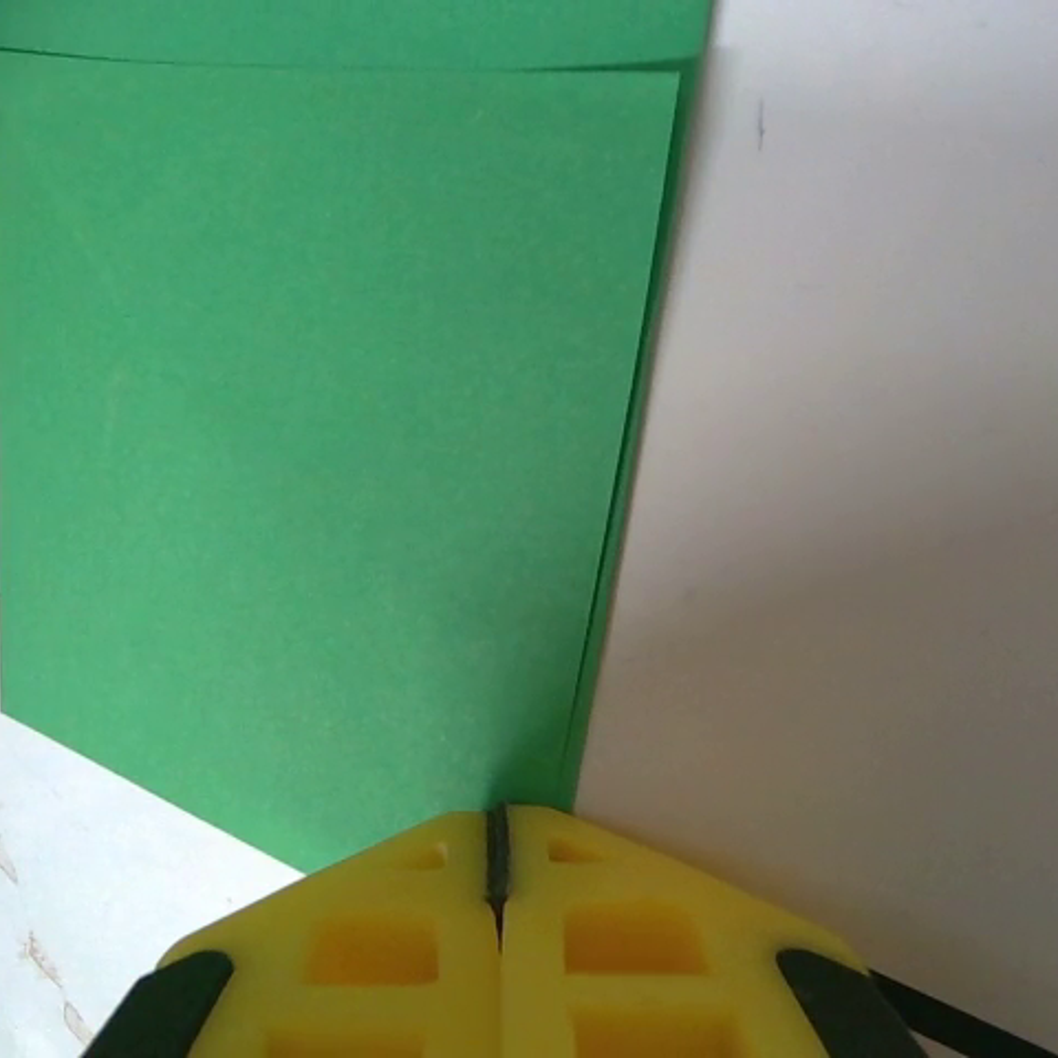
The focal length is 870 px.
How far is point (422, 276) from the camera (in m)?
0.09
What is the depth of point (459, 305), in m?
0.09
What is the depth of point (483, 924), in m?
0.07
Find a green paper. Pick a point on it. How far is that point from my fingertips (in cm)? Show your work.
Where the fingertips would meet: pixel (501, 859), depth ~ 9.3 cm
Green paper: pixel (322, 314), depth ~ 9.3 cm
Ahead = object depth - fingertip depth = 9.3 - 9.3 = 0.0 cm
Right of the fingertips ~ -1.9 cm
Down from the fingertips ~ -5.8 cm
Straight-line distance = sqrt(ahead**2 + right**2 + down**2) = sqrt(0.0**2 + (-1.9)**2 + (-5.8)**2) = 6.1 cm
